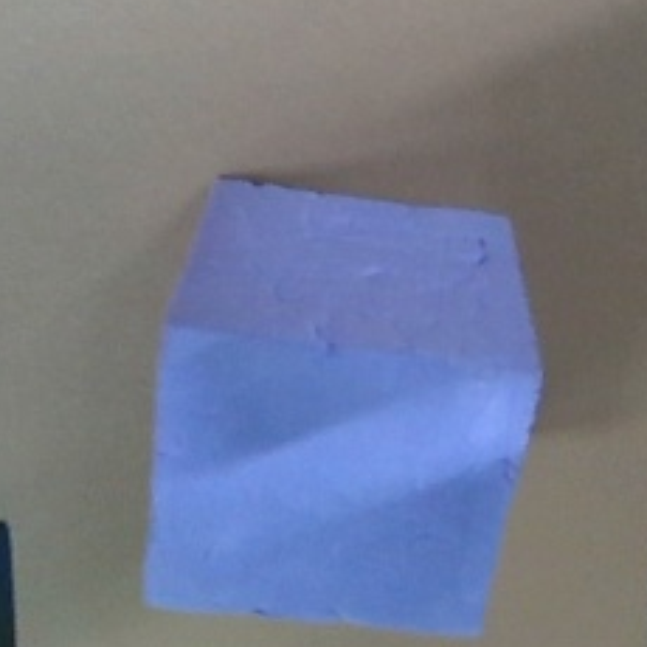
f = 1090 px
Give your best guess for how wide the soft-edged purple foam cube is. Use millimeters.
About 62 millimeters across.
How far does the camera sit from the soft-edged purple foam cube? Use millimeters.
About 177 millimeters from the camera.
